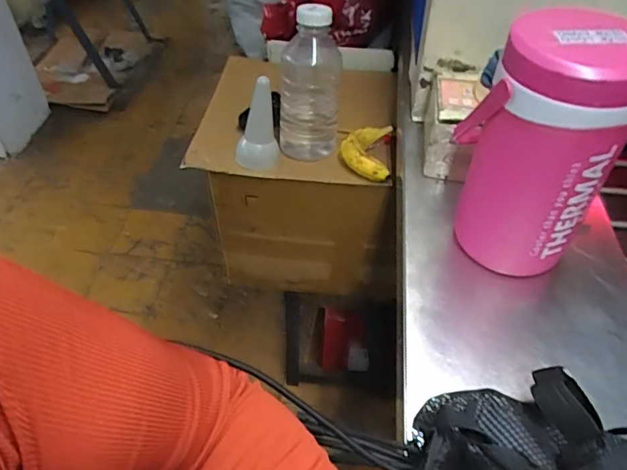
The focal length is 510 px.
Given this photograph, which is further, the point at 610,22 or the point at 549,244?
the point at 549,244

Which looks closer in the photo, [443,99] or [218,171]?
[443,99]

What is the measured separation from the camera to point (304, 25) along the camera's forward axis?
2.328 feet

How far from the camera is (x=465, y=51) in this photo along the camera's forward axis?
0.668 m

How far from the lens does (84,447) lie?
19.5 centimetres

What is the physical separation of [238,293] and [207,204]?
0.385 metres

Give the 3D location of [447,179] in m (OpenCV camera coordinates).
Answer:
(0.170, -0.070, 0.658)

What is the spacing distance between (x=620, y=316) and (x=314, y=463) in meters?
0.372

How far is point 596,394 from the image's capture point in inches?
17.76

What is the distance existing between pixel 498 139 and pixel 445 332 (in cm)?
18.8

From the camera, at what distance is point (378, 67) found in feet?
3.229

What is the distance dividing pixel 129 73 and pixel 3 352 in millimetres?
2467

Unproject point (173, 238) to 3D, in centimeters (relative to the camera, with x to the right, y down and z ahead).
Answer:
(-46.5, 1.2, 170.4)

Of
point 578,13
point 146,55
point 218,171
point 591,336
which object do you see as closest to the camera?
point 578,13

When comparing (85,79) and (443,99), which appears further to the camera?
(85,79)

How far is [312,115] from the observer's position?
0.803 m

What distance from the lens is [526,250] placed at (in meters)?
0.525

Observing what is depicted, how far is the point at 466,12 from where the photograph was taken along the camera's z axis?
2.089ft

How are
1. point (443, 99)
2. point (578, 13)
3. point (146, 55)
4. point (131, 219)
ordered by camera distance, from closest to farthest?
point (578, 13)
point (443, 99)
point (131, 219)
point (146, 55)

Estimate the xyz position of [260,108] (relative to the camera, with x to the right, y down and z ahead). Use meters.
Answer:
(-0.078, -0.187, 0.759)

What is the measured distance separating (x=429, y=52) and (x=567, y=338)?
15.60 inches

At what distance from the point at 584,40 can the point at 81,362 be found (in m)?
0.417

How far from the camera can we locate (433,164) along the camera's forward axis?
0.642m
